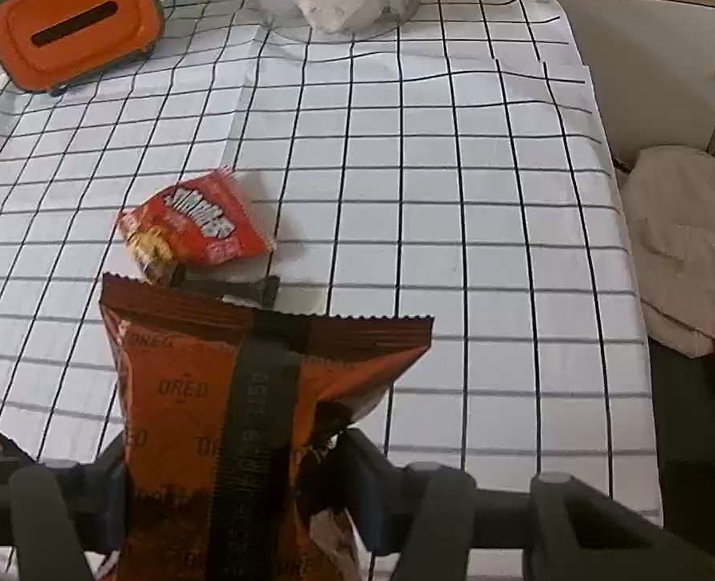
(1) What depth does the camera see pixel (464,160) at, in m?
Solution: 0.477 m.
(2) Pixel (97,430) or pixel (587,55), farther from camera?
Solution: Pixel (587,55).
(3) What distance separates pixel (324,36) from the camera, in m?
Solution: 0.589 m.
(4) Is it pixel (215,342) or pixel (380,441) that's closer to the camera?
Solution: Pixel (215,342).
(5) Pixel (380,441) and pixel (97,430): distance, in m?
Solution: 0.192 m.
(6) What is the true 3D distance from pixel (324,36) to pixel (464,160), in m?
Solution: 0.229 m.
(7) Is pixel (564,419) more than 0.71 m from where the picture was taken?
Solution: No.
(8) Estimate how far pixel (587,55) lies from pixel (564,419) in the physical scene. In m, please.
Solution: 0.503 m.
